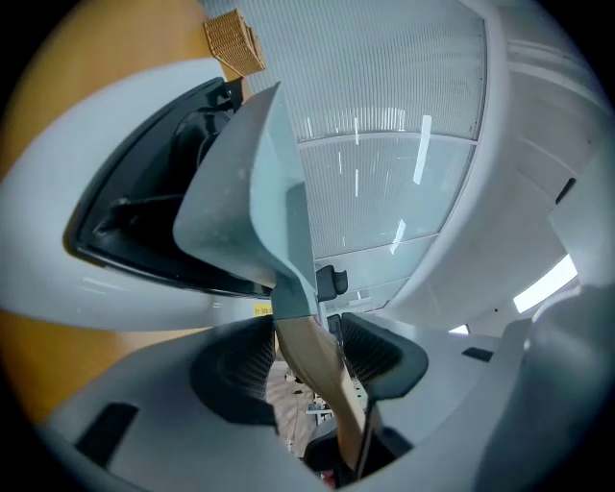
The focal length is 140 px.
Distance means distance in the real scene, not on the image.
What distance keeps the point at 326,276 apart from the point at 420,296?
108.19 inches

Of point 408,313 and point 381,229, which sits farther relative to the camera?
point 408,313

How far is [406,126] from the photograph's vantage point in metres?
0.614

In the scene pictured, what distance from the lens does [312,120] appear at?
0.610 m

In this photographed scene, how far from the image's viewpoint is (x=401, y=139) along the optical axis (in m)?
0.679

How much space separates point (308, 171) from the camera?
2.699ft

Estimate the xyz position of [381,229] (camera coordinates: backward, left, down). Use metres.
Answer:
(-1.233, -0.668, -0.141)

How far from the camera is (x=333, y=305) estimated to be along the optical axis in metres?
2.641

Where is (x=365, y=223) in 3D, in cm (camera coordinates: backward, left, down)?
(-116.5, -48.0, -17.9)

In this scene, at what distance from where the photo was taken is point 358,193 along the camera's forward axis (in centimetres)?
95.6

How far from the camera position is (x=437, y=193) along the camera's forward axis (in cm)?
95.9

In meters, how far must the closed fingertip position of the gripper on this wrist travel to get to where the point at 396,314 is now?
4.251

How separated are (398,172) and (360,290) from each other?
1.899 m

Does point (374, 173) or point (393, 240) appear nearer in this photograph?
point (374, 173)

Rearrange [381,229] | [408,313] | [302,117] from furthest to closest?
1. [408,313]
2. [381,229]
3. [302,117]

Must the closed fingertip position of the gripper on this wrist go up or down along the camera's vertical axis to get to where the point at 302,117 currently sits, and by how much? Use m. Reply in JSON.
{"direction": "up", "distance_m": 0.696}

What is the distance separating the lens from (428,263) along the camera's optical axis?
1.837m

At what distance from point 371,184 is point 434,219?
89.2 cm

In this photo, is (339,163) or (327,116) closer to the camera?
(327,116)

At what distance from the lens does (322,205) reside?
1010 millimetres

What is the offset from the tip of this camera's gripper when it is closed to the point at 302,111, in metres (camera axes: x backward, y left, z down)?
(-0.461, 0.039, -0.715)

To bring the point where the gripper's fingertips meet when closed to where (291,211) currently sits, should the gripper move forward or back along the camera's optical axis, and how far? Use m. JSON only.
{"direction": "forward", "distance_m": 0.111}

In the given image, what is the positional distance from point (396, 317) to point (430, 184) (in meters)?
3.568

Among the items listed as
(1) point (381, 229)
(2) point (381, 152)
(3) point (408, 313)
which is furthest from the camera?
(3) point (408, 313)

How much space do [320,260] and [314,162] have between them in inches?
38.30

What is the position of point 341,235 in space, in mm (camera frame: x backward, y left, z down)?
(-1256, -292, -77)

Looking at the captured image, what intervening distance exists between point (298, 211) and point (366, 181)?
0.868 meters
